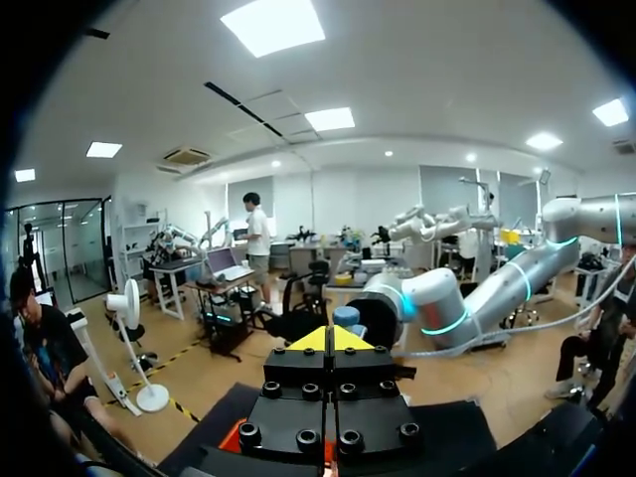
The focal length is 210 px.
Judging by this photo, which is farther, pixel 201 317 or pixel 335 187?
pixel 335 187

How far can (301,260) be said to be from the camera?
12.628 ft

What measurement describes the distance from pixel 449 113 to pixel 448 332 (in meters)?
2.946

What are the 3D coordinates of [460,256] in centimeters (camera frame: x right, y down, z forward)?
(254.4, 15.9, 347.7)

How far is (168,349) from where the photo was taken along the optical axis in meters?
1.609

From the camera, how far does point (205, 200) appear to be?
16.624 ft

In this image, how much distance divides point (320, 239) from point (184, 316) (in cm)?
307.8

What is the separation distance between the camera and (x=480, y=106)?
64.05 inches

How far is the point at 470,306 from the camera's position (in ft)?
1.148

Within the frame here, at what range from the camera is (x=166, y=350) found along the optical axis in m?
1.577

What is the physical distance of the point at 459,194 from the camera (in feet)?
14.014

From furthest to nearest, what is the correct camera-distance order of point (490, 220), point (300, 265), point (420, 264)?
1. point (420, 264)
2. point (300, 265)
3. point (490, 220)

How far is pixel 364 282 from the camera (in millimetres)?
1532

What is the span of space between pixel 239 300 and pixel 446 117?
3.640 meters

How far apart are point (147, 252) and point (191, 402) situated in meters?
3.406

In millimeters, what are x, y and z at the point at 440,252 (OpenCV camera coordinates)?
(2358, 90, 3972)

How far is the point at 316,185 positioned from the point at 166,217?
141.70 inches

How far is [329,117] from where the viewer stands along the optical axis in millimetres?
2413

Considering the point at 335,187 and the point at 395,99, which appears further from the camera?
the point at 335,187

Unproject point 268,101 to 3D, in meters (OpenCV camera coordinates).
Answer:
(-0.669, -1.667, 1.906)

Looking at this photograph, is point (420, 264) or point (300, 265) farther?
point (420, 264)

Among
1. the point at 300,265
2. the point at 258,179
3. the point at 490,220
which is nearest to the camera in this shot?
the point at 490,220

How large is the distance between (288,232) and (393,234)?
399.2cm
